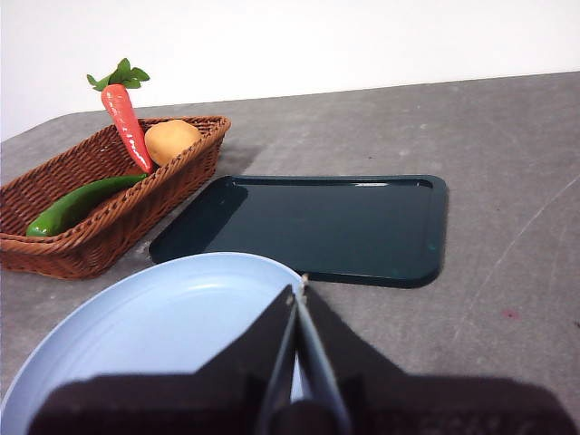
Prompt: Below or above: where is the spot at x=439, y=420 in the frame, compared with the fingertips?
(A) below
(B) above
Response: A

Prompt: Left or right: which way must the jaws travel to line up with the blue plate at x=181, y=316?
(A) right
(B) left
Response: B

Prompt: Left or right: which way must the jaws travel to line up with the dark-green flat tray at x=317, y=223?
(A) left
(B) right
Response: B

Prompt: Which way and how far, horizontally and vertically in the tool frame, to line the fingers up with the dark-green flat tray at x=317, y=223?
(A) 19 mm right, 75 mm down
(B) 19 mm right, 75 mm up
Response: A

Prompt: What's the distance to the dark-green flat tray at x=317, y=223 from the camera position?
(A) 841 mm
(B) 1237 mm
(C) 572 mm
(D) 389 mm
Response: D

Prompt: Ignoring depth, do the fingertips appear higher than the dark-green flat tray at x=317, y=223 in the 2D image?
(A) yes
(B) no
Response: B

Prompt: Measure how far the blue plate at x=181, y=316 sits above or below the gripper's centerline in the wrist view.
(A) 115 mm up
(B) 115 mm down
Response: B

